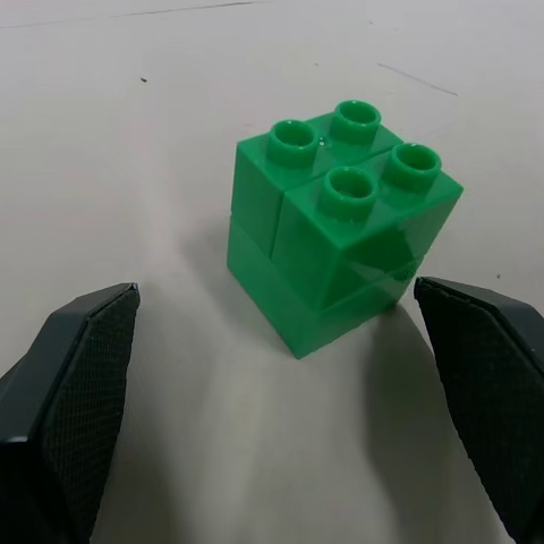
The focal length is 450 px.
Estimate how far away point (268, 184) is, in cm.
8.2
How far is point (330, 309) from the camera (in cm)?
8.6
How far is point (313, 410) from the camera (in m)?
0.09
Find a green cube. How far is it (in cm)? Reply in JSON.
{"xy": [342, 226], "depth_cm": 7.5}
